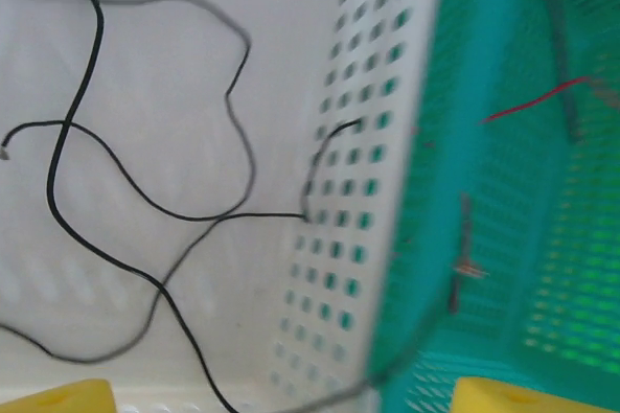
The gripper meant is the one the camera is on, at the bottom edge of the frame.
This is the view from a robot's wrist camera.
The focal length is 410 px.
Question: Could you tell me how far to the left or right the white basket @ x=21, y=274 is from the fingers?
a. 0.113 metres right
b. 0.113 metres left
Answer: b

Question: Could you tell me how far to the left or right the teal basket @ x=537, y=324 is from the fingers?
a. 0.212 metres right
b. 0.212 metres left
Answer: a

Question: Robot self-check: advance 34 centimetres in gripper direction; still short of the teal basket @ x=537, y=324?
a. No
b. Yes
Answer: a

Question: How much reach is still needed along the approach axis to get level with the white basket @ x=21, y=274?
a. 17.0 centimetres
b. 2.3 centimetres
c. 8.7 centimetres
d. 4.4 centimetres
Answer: c

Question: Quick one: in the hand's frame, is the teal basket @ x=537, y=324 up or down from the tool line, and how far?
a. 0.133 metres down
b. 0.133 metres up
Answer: a

